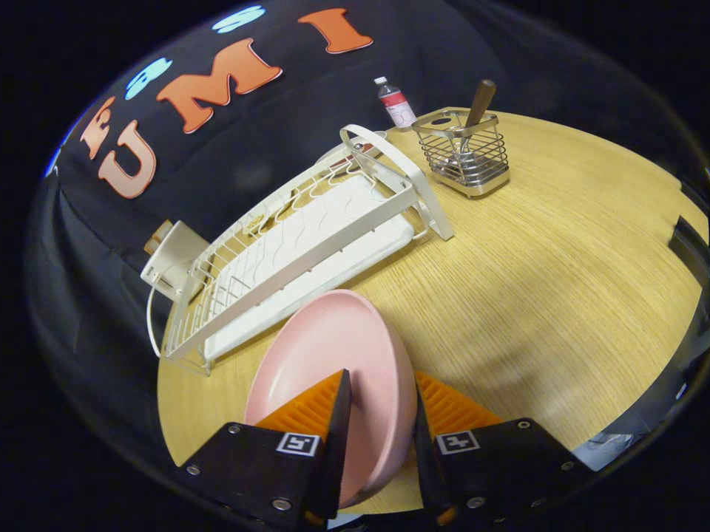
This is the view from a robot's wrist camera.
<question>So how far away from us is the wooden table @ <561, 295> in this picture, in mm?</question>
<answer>~124 mm.</answer>
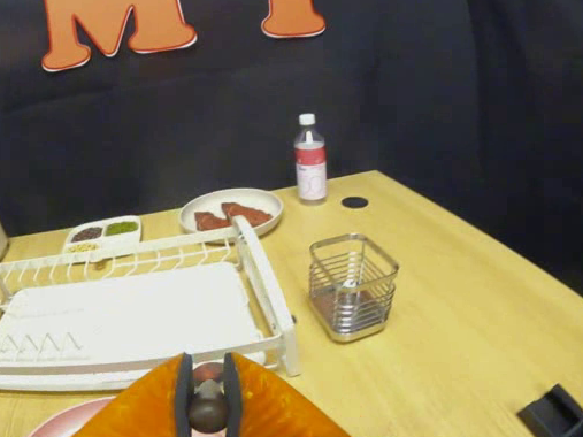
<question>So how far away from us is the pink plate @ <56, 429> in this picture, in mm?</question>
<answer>~232 mm.</answer>
